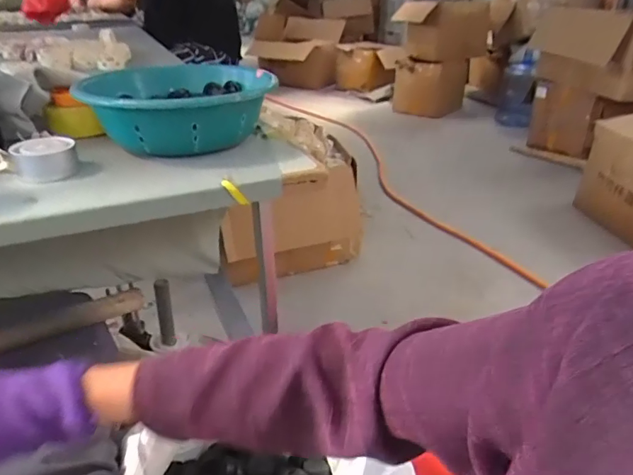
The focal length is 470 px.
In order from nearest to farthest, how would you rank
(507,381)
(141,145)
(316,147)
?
(507,381) < (141,145) < (316,147)

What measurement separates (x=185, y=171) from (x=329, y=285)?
3.648 ft

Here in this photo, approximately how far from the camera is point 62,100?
68.4cm

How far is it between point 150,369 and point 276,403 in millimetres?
95

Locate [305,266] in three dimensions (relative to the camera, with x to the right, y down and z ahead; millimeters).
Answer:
(-37, 96, 1581)

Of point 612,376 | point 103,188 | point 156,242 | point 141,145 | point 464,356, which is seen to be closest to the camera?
point 612,376

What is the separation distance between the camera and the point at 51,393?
0.318 metres

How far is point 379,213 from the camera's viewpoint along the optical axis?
1906 millimetres

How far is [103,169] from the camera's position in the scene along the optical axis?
23.06 inches

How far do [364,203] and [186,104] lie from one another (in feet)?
4.669

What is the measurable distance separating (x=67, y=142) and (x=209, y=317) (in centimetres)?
91.7

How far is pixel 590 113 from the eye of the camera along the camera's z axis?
2496mm

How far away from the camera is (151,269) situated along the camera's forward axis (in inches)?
27.52

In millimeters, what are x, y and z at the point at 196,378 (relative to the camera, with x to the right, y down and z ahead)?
(-86, 101, 340)

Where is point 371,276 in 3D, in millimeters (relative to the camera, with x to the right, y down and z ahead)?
(193, 138, 1669)

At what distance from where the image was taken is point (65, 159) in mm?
559

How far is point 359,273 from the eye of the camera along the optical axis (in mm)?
1668

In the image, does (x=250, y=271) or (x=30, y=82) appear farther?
(x=250, y=271)

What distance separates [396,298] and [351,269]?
0.621 feet

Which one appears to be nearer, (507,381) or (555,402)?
(555,402)

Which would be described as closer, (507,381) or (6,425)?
(507,381)

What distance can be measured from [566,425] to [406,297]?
58.62 inches

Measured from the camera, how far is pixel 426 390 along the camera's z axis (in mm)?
292
